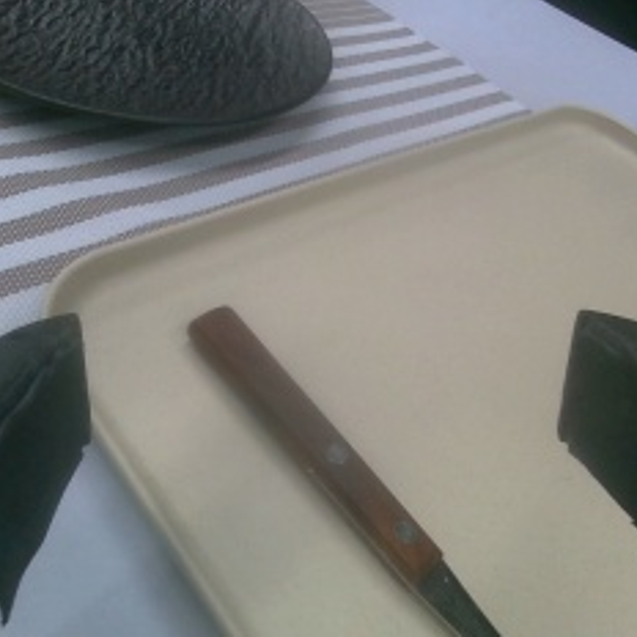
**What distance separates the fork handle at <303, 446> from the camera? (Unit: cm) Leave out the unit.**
17.1

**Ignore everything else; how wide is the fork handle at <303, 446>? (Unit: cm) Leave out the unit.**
1.4

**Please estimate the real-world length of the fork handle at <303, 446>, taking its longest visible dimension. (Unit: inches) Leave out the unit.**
3.9

